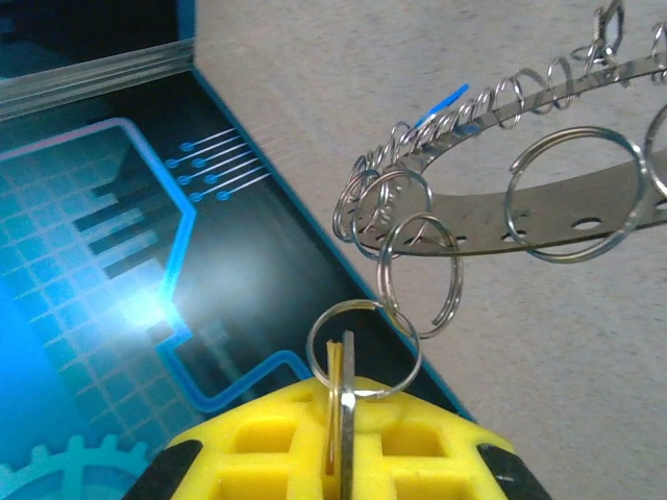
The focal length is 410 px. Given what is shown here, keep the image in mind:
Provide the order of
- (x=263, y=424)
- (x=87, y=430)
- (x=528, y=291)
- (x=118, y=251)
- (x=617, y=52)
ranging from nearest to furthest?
(x=263, y=424)
(x=617, y=52)
(x=528, y=291)
(x=87, y=430)
(x=118, y=251)

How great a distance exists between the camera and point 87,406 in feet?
1.601

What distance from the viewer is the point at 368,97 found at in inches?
17.35

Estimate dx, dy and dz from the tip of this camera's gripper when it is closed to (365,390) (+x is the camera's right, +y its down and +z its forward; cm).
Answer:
(0.5, -0.6, -1.1)

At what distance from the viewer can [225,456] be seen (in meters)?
0.060

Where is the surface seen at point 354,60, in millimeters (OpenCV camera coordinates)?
(23, -201, 431)

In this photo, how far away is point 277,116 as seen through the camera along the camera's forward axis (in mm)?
592

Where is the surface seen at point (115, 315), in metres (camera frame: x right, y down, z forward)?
(-0.293, 0.088, 0.541)

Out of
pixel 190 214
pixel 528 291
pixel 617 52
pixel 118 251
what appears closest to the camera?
pixel 617 52

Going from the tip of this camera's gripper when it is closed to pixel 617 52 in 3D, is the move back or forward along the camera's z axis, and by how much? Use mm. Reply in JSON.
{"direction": "forward", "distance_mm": 166}

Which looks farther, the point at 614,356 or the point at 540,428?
the point at 540,428

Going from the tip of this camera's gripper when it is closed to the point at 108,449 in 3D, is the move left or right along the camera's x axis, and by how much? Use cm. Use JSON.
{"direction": "left", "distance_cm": 26.8}

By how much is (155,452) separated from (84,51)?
0.604 metres

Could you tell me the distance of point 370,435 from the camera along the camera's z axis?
67 mm

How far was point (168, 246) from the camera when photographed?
0.604 m

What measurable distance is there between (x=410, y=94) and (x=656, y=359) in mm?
320

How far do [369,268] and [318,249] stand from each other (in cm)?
10.5

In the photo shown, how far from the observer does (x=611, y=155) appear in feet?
0.955

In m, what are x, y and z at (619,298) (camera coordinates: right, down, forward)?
(0.240, 0.041, 0.337)

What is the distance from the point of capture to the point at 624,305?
336 millimetres

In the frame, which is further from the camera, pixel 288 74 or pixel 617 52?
pixel 288 74

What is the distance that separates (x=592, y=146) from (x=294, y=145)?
39.5 cm

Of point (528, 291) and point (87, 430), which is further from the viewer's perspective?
point (87, 430)

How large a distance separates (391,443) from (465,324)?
0.457 meters

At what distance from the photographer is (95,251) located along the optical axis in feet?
1.866

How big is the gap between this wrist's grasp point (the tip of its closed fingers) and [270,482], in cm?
3.5

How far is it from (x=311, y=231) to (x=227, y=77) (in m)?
0.281
